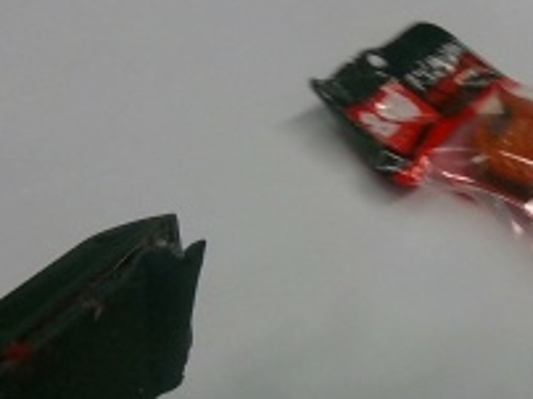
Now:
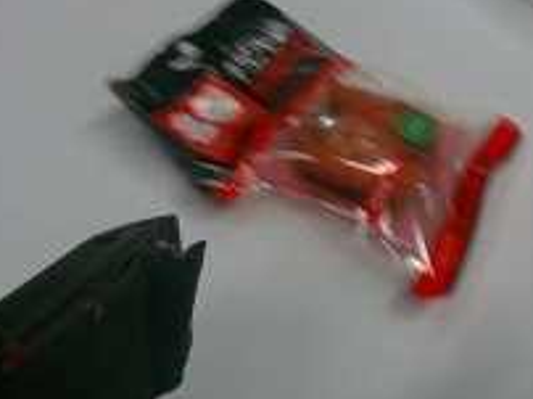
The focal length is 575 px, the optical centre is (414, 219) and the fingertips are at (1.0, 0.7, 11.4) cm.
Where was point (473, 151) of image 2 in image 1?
out of view
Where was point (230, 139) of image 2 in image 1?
[409, 135]
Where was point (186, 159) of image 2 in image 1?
[372, 149]
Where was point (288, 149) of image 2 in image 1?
[463, 146]
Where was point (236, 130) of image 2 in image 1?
[414, 128]
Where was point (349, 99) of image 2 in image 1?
[521, 106]
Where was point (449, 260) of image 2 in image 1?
out of view
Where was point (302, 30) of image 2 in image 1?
[473, 52]
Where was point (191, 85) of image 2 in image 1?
[377, 90]
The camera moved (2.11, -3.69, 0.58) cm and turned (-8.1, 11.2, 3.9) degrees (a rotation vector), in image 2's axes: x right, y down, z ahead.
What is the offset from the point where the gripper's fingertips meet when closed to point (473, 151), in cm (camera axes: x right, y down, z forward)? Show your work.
In image 1: out of view, so can't triangulate
Depth ≈ 25.3 cm
Right of the camera = (x − centre x) × depth ÷ focal length = (473 − 414) × 25.3 ÷ 575 = 2.6 cm
Down from the camera = (y − centre y) × depth ÷ focal length = (151 − 219) × 25.3 ÷ 575 = -3.0 cm
Offset = (right, down, depth) − fingertips = (2.6, -3.0, 25.3) − (1.0, 0.7, 11.4) = (1.6, -3.7, 13.9) cm
If I closed now, would that point be between the fingertips? no
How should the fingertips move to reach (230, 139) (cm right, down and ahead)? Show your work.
In image 1: (409, 135)
Lens distortion: small
Corrected for the turn = (409, 135) rotated by (8.1, -11.2, -3.9) degrees = (284, 51)
Shift in y = 51 − 139 = -88 px
Pixels from centre = 51 − 219 = -168 px
Depth = (focal length × move down − pixels from centre × move ahead) ÷ shift = (575 × (-3.69) − (-168) × 0.58) ÷ (-88) = (-2121.75 − (-97.44)) ÷ (-88) = -2024.31 ÷ (-88) = 23.0 cm
Right of the camera = (x − centre x) × depth ÷ focal length = (230 − 414) × 23.0 ÷ 575 = -7.4 cm
Down from the camera = (y − centre y) × depth ÷ focal length = (139 − 219) × 23.0 ÷ 575 = -3.2 cm
Offset = (right, down, depth) − fingertips = (-7.4, -3.2, 23.0) − (1.0, 0.7, 11.4) = (-8.4, -3.9, 11.6) cm
If I closed now, would that point be between the fingertips? no
